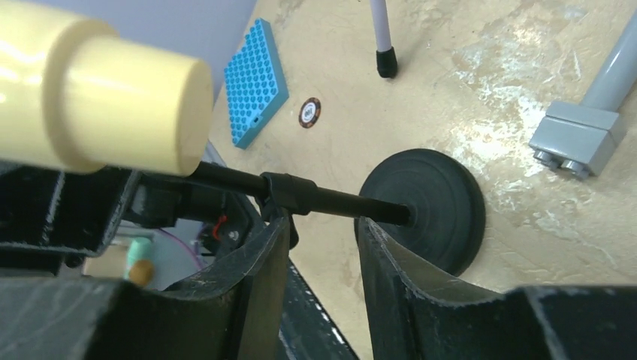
**Question:** Looking at this photo, what's the depth of the pole at (338, 201)?
**Answer:** approximately 19.8 cm

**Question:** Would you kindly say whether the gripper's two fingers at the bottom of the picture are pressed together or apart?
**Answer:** The two fingers are apart, with a gap between them.

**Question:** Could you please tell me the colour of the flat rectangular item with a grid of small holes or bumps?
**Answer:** It is light blue.

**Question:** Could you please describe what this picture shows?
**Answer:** A gripper with two dark fingers is near a black stand with a round base on a worn beige floor, with a pale yellow cylindrical object close to the camera, a light blue rectangular item and the lower ends of some grey legs or poles around it.

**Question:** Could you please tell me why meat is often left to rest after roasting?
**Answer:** Resting helps the meat hold on to its juices, so it stays moister when it is carved.

